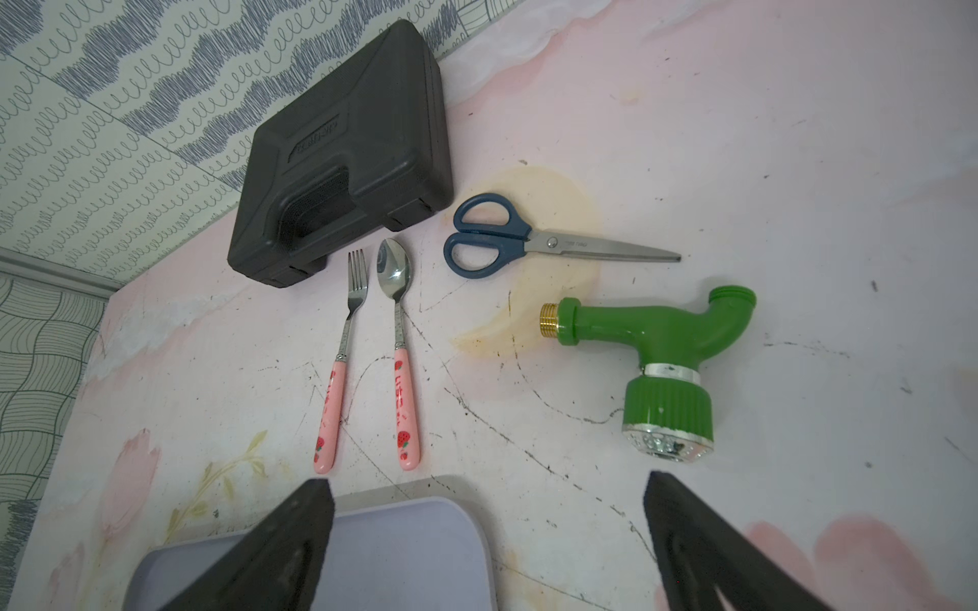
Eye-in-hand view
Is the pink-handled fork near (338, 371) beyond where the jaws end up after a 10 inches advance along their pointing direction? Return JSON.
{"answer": false}

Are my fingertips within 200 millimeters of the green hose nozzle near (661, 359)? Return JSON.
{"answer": true}

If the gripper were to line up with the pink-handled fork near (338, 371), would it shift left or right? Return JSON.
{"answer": "left"}

